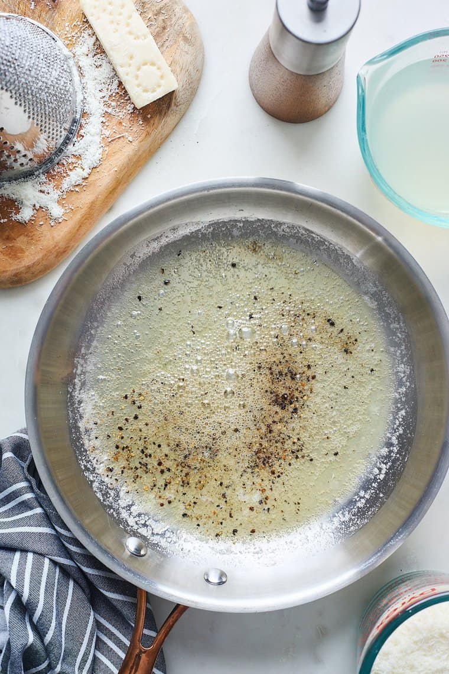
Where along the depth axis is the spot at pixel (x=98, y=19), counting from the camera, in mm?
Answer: 572 mm
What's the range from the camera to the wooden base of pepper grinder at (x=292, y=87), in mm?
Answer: 557 mm
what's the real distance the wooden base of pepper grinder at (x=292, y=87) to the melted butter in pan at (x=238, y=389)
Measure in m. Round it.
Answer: 0.22 m
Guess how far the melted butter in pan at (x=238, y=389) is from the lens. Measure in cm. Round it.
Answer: 60 cm
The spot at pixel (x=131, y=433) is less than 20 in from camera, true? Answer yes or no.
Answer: no
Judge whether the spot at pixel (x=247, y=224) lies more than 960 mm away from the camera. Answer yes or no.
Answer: no
